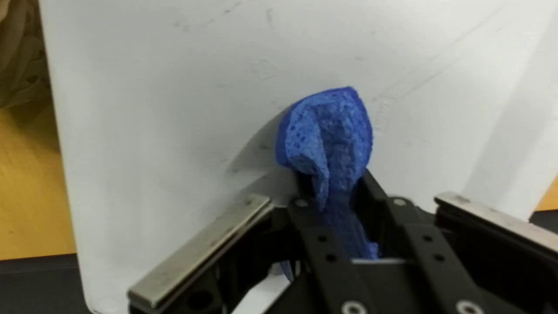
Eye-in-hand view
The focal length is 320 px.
distance between the spot at pixel column 208, row 49 and the spot at pixel column 474, row 162 (cm) = 15.1
the spot at pixel column 69, row 191 z-depth (cm) = 18.7
measured distance the spot at pixel column 316, row 132 to the blue spongy cloth near column 324, row 131 (cm) = 0.4
depth order the spot at pixel column 474, row 162 vs the spot at pixel column 281, row 223 - farther = spot at pixel column 474, row 162
which farther the spot at pixel column 316, row 132 or the spot at pixel column 16, row 261 = spot at pixel column 16, row 261
depth of the blue spongy cloth near column 324, row 131 (cm) = 15.0
